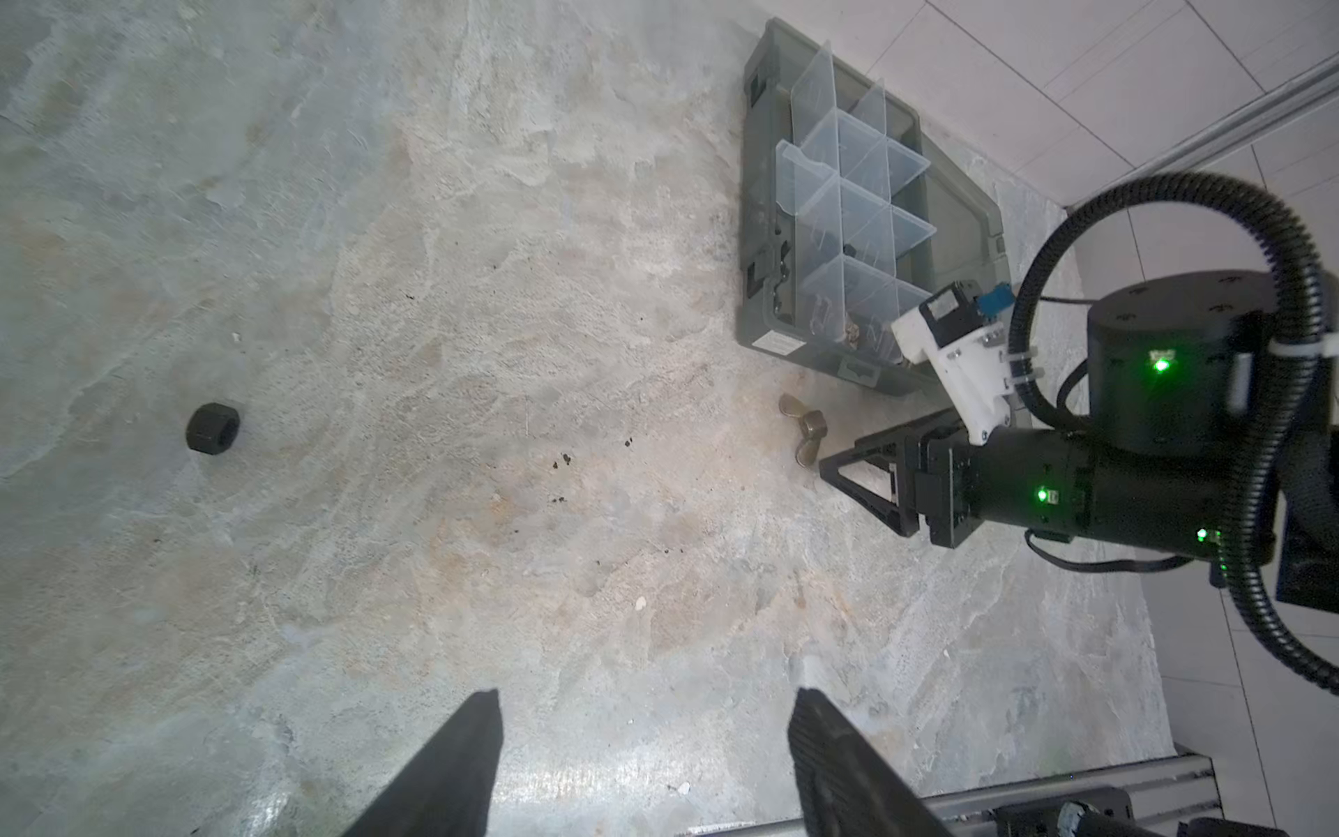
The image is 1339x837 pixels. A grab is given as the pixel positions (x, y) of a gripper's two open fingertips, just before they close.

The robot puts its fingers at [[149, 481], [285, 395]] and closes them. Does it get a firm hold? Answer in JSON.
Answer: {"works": true}

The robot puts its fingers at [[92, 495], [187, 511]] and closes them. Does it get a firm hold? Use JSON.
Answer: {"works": false, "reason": "misses"}

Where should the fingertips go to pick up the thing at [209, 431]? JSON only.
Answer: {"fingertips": [[177, 421], [259, 444]]}

